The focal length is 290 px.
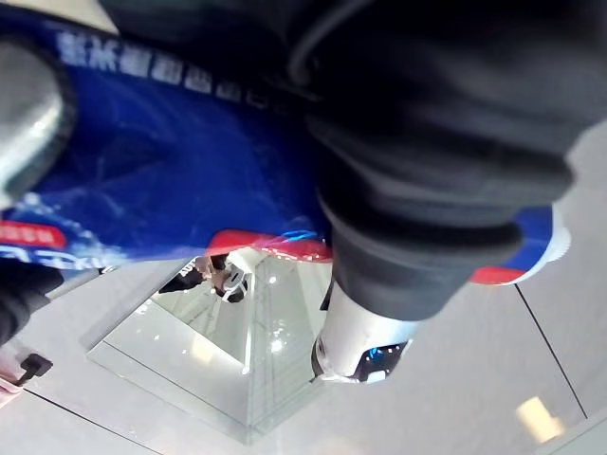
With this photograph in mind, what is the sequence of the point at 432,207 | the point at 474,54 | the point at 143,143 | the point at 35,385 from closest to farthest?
the point at 474,54 → the point at 432,207 → the point at 143,143 → the point at 35,385

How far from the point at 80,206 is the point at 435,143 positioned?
13.9 centimetres

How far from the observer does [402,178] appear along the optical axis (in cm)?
8.4

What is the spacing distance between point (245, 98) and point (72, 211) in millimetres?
89

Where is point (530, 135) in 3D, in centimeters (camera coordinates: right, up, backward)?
(5.8, 2.7, -7.6)

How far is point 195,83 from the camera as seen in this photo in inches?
3.65

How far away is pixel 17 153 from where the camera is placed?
104 mm

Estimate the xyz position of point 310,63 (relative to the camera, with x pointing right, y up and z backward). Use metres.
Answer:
(0.000, 0.043, -0.071)

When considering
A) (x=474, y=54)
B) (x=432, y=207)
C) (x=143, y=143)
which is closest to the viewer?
(x=474, y=54)

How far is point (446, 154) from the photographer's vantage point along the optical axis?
0.250 ft

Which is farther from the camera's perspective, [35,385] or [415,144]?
[35,385]

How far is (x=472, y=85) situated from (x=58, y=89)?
141 mm

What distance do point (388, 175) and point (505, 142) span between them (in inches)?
1.21

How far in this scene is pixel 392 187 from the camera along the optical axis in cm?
8.8

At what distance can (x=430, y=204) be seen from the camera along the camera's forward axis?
0.299ft

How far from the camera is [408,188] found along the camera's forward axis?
86 mm

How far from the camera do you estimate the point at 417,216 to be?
96 mm

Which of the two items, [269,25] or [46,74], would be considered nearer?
[269,25]

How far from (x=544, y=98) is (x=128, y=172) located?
0.15 metres

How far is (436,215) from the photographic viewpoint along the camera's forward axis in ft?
0.31

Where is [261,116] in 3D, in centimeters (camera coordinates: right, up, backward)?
(-1.8, 4.4, -10.5)

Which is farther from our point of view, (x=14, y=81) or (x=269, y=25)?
(x=14, y=81)

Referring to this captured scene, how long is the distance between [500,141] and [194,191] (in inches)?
3.79
